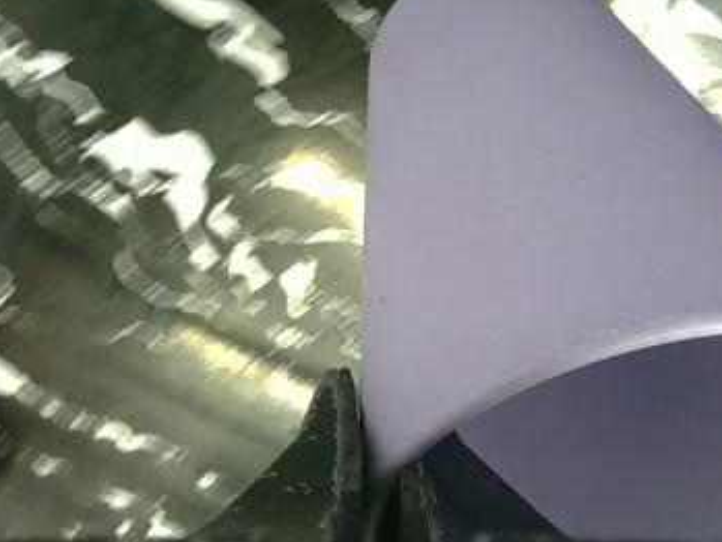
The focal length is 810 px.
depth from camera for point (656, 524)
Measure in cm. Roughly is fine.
14
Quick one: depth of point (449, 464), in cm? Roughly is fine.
10
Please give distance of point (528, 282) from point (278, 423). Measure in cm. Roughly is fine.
24
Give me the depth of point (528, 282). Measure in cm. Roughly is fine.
10
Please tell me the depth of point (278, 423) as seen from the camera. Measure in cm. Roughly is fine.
33
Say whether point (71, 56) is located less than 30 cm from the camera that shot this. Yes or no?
yes
